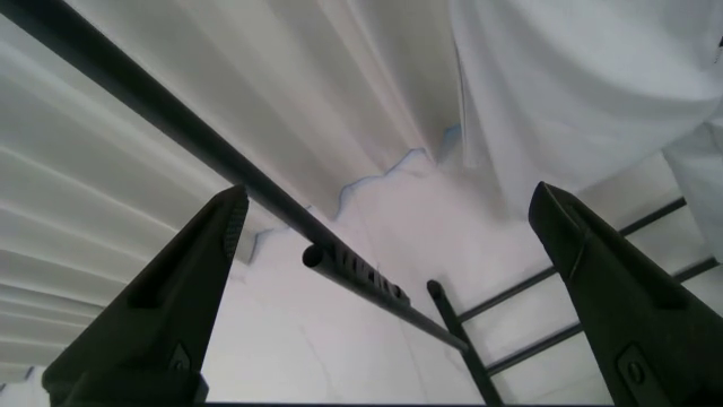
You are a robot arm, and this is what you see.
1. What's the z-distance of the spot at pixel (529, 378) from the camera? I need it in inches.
34.3 in.
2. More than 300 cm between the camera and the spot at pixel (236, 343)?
No.
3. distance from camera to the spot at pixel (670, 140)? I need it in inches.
15.9 in.
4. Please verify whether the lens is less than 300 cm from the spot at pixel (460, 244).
Yes.
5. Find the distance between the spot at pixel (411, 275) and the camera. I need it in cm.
111.8 cm.
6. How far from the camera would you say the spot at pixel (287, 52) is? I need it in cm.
88.0 cm.
